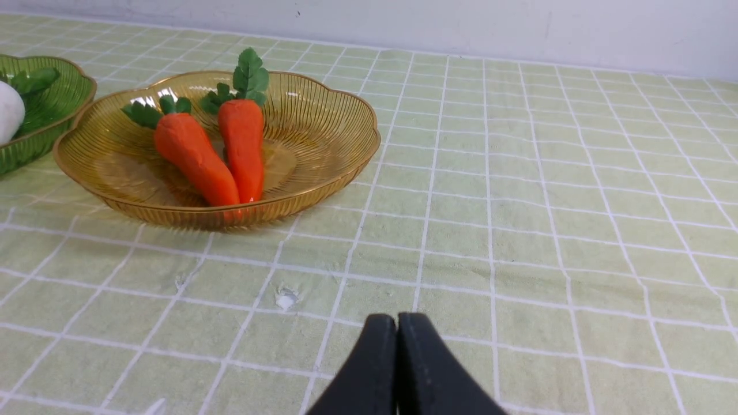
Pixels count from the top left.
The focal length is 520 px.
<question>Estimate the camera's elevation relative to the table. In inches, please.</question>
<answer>9.0 inches.</answer>
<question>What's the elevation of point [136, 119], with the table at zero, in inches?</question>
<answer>1.0 inches.</answer>
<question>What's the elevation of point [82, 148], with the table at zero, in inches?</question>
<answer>1.0 inches.</answer>
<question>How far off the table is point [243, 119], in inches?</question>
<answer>1.4 inches.</answer>
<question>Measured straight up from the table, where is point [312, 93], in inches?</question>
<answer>1.3 inches.</answer>
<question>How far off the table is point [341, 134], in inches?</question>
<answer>0.6 inches.</answer>
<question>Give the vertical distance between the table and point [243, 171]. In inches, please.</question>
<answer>1.0 inches.</answer>
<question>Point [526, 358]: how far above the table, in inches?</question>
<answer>0.0 inches.</answer>
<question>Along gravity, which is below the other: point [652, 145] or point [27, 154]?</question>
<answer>Point [652, 145].</answer>
